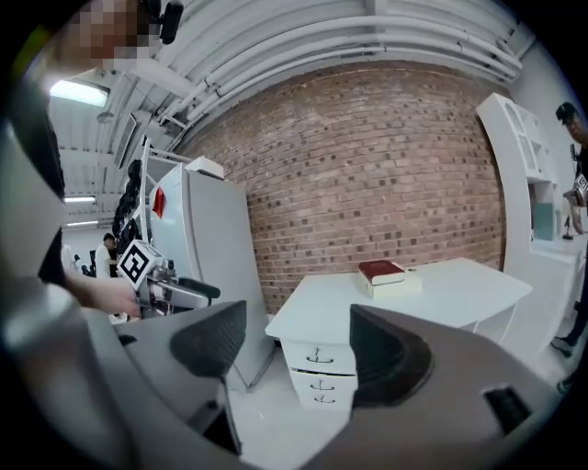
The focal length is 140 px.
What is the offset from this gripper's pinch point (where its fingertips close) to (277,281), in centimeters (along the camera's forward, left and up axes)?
(102.4, 15.0, -33.2)

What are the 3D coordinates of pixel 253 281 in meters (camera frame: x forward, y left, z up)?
(1.044, 0.336, -0.362)

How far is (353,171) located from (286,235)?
66.9 centimetres

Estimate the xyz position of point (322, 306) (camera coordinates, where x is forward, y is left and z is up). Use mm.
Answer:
(594, -126, -325)

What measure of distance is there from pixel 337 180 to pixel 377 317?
3.168 ft

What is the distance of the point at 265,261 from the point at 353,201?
821 millimetres

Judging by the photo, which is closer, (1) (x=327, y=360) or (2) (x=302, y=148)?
(1) (x=327, y=360)

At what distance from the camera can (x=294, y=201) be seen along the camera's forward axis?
1.008 meters

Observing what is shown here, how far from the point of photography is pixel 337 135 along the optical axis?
85.3 cm

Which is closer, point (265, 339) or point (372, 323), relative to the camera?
point (372, 323)

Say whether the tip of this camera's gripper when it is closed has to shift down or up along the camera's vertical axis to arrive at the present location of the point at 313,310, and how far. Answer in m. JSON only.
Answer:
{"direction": "down", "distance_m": 0.280}

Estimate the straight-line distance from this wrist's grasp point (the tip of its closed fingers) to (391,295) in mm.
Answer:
636

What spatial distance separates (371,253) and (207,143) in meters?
1.986

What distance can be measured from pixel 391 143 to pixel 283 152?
0.803 metres

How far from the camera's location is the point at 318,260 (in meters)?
0.996

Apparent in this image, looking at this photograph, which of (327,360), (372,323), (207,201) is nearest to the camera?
(372,323)

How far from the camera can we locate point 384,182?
797mm

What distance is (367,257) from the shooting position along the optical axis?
88.2 cm

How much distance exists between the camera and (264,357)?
96.4 cm

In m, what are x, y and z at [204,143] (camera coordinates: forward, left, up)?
(1.290, 1.078, 1.091)

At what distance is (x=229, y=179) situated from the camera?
3.920 ft

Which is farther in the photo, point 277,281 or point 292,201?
point 277,281

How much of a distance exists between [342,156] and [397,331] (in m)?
1.049

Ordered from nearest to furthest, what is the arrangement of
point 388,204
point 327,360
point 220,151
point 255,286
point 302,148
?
point 327,360, point 388,204, point 302,148, point 255,286, point 220,151

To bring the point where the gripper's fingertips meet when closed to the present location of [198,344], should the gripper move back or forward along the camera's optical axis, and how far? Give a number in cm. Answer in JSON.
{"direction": "back", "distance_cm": 6.0}

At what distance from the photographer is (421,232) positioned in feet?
2.454

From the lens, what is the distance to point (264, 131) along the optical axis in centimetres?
103.1
